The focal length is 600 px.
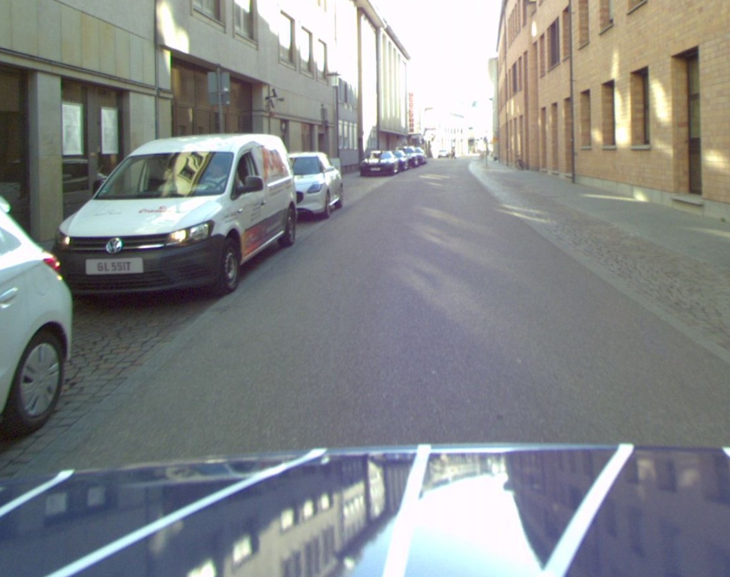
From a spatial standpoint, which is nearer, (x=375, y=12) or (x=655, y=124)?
(x=655, y=124)

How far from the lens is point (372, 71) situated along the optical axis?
43508 mm

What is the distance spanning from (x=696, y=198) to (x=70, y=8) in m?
12.9

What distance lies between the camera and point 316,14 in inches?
1059

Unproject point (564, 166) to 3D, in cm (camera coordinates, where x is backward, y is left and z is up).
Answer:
(-2471, -870, 519)

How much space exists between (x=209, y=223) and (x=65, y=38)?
5.54 metres

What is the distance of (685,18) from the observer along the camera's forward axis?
36.9 feet

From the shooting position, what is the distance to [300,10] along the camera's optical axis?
2427cm

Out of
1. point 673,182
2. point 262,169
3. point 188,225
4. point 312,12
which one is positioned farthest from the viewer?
point 312,12

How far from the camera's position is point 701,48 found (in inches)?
417

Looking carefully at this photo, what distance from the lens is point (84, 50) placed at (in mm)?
10075

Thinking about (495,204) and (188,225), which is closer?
(188,225)

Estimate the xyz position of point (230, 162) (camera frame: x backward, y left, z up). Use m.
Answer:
(-7.43, 1.64, 1.57)

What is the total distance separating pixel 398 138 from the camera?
62.0 meters

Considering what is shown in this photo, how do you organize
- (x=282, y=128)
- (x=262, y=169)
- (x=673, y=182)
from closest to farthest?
(x=262, y=169) → (x=673, y=182) → (x=282, y=128)

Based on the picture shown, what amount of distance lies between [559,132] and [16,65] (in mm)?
21870

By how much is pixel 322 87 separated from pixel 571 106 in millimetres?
12183

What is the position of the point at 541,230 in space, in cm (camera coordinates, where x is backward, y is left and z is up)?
(-1174, -357, 115)

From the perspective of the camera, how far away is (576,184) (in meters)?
22.5

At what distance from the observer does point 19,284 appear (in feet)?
12.4

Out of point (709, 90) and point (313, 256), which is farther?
point (709, 90)

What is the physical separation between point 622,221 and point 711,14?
4710 mm

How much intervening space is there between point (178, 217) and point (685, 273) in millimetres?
6411
